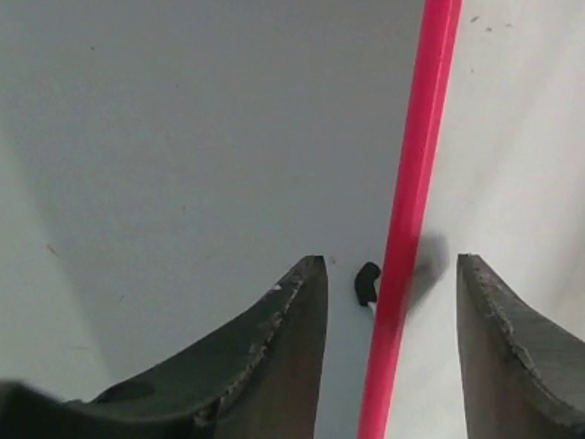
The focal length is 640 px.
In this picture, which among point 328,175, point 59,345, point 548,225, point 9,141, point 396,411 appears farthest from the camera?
point 328,175

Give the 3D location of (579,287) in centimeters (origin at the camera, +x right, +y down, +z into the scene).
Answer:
(11.9, 2.8, 24.9)

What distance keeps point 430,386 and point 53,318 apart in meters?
0.159

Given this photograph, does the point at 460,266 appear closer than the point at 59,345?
Yes

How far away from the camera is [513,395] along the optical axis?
0.259 feet

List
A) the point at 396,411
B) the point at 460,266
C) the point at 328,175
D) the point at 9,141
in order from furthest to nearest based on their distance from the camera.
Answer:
the point at 328,175 > the point at 9,141 > the point at 396,411 > the point at 460,266

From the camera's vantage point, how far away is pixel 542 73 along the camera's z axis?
153 mm

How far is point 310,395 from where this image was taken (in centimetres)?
13.2

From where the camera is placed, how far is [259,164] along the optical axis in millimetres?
359

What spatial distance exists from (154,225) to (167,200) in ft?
0.052

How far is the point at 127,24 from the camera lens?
351 mm

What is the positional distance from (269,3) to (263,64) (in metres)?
0.057

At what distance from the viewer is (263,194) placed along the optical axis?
352 millimetres

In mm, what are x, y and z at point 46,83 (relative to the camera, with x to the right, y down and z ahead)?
(-110, -63, 309)

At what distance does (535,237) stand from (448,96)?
0.086 metres

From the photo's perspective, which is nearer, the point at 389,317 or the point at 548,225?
the point at 389,317

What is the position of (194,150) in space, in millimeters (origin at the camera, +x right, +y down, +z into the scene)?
(-49, -36, 339)

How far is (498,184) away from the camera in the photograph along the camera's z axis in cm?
15.8

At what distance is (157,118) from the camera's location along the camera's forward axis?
334mm

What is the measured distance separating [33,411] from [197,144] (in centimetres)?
30.6

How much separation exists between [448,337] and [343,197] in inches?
8.78

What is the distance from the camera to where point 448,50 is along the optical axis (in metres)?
0.117
